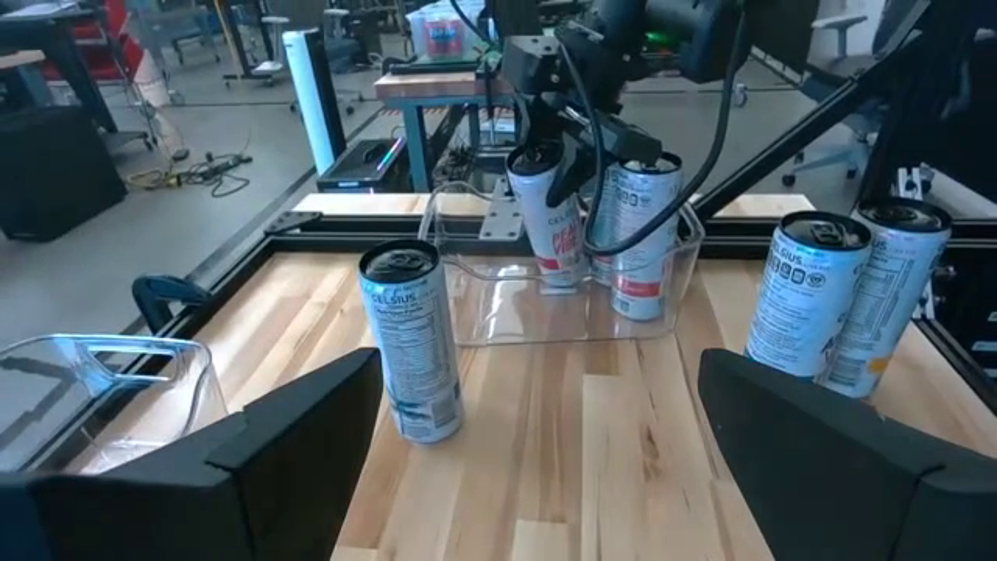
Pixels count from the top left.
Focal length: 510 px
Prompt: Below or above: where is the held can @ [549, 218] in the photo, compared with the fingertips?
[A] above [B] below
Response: A

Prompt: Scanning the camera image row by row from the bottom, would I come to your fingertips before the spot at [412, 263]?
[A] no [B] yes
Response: B

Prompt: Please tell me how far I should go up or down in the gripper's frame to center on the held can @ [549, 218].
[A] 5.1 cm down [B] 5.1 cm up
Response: A

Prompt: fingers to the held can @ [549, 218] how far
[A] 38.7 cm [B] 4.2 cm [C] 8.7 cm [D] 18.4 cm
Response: A

